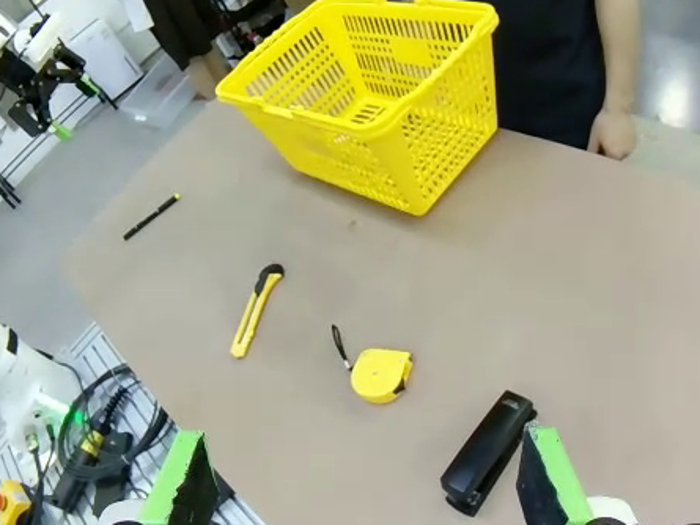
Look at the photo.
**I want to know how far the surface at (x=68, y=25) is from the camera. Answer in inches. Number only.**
140.5

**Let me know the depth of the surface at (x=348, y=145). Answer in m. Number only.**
0.661

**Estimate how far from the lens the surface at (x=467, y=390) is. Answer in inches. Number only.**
22.3

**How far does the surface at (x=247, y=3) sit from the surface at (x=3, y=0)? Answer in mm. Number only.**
1900

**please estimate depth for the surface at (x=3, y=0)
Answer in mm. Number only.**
3161

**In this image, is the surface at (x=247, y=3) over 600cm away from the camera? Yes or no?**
No

